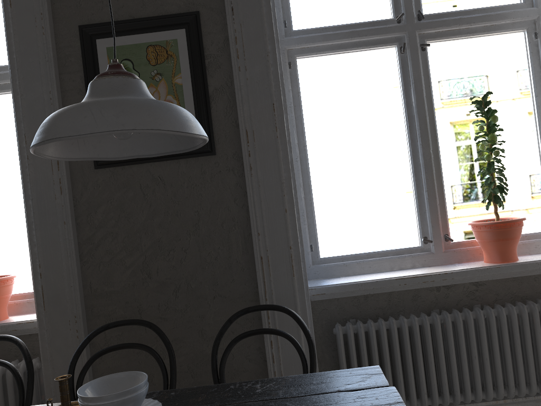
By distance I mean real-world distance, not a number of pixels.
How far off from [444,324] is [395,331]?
0.23 metres

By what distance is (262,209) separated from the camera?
196 centimetres

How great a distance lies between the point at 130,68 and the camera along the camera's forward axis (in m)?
2.00

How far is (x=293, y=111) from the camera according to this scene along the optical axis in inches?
93.3

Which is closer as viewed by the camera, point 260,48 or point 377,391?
point 377,391

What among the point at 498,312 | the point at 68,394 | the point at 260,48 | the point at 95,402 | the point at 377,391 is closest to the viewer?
the point at 95,402

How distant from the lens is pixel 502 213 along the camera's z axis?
5.93 meters

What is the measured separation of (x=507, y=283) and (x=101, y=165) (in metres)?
1.91

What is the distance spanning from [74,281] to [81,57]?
3.13 ft

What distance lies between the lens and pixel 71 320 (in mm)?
1965

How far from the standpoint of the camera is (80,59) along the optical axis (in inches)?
79.0

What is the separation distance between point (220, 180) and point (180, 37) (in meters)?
0.63

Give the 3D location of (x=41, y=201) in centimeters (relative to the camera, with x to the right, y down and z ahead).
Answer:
(-105, -1, 197)

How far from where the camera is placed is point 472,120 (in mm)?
5947

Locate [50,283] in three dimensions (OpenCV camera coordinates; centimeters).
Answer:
(-101, 34, 197)

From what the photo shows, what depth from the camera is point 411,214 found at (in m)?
5.94

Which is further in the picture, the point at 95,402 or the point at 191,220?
the point at 191,220

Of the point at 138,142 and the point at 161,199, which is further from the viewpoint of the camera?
the point at 161,199

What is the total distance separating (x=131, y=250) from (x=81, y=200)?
306 millimetres

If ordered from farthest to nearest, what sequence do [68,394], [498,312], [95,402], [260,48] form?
1. [498,312]
2. [260,48]
3. [68,394]
4. [95,402]

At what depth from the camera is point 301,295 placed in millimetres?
1964

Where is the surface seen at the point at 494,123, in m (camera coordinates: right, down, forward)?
(0.97, -0.38, 2.22)

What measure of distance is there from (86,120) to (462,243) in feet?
6.51
